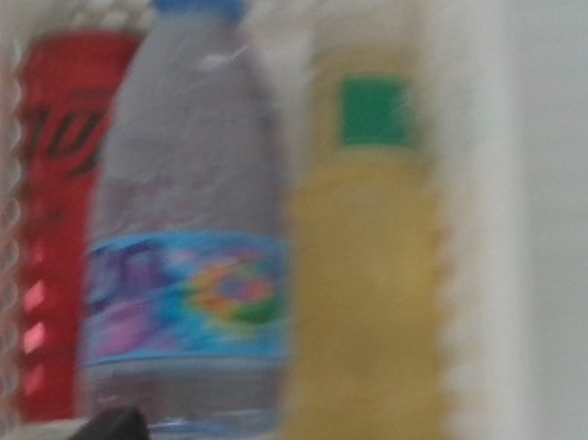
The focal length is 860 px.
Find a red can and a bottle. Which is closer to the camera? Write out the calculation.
Red can: at (74, 69), depth ≈ 32.9 cm
Bottle: at (184, 329), depth ≈ 26.0 cm
Depths: 26.0 < 32.9
Closer: bottle
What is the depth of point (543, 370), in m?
0.358
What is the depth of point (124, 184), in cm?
27.5
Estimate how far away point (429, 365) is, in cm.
30.1
